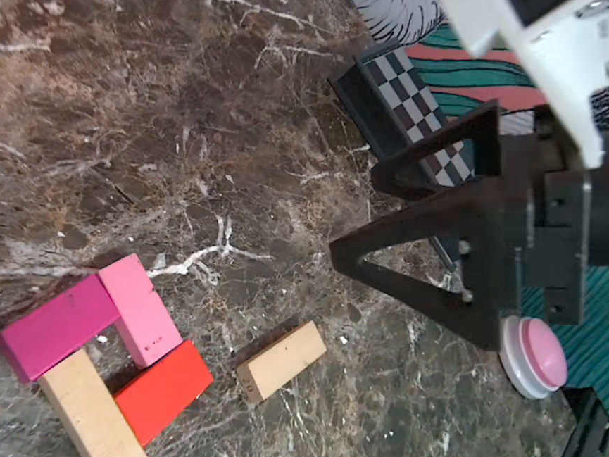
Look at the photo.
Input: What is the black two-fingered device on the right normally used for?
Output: It is normally used for gripping and picking up objects.
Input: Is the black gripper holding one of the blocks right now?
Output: No, the gripper isn't holding any of the blocks.
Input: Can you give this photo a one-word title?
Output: Blocks
Input: Camera distance of the point at 531,379 in inches?
Output: 22.0 inches
Input: Depth reading at the point at 53,13 in inches?
Output: 12.8 inches
Input: How far does the camera sit from the pink-and-white button at 534,358 in inches?
Output: 21.8 inches
Input: What's the spatial distance between the point at 278,366 and the pink-and-white button at 534,358 in inches?
Output: 13.6 inches
